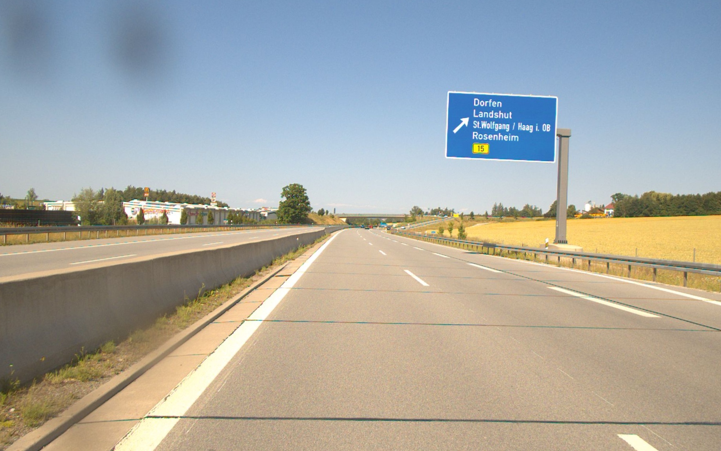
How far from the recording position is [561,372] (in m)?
6.78

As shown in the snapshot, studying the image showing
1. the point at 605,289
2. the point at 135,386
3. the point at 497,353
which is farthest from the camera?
the point at 605,289

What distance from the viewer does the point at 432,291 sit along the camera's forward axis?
1499 centimetres

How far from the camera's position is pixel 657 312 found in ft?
40.4

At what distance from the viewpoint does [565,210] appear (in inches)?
1569

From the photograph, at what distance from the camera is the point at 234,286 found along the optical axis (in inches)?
579

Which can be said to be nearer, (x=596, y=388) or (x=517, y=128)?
(x=596, y=388)

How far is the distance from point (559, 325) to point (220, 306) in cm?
589

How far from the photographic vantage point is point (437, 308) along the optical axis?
39.5ft

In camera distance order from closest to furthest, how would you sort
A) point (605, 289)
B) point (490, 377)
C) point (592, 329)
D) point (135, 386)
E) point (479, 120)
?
point (135, 386) < point (490, 377) < point (592, 329) < point (605, 289) < point (479, 120)

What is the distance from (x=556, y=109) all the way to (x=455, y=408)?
37.2 m

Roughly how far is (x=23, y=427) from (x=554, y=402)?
4263mm

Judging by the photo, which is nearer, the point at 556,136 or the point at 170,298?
the point at 170,298

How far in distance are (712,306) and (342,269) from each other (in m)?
11.6

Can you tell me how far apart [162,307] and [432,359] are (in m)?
4.54

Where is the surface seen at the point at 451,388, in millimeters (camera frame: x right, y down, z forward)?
(868, 1485, 6038)

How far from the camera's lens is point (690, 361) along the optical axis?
752 centimetres

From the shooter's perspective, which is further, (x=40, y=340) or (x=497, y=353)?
(x=497, y=353)

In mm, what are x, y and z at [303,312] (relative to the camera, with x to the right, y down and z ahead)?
(-988, 1435, 10949)

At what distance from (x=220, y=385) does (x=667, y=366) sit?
16.4 ft

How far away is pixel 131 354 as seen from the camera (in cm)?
722

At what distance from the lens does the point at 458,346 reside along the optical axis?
819cm

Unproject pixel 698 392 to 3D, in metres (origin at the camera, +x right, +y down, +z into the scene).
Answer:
(3.26, 1.53, 6.05)
